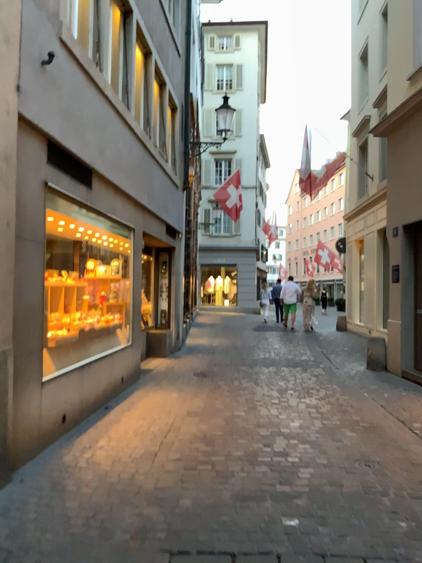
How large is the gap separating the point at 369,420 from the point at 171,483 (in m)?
2.45

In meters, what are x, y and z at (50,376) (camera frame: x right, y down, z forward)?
(-1.34, 0.85, 3.95)

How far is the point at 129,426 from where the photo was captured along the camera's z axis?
14.7ft

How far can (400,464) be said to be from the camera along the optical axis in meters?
3.69

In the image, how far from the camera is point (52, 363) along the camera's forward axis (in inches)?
164

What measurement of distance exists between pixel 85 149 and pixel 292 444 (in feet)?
11.0

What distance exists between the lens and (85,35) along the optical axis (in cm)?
453

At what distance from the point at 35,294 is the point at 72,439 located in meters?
1.42

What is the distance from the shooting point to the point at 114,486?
3203 millimetres

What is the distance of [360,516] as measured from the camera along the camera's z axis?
2.80m

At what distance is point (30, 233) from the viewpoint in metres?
3.33

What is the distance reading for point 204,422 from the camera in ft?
15.5

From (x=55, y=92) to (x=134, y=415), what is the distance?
3.13 m

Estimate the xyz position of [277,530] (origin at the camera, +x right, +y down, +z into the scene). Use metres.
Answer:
(0.38, 1.43, 2.65)

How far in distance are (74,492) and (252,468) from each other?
1299mm

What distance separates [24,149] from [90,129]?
1.50 meters

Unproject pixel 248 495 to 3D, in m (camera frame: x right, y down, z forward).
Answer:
(0.25, 1.44, 3.10)

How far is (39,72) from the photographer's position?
359 cm
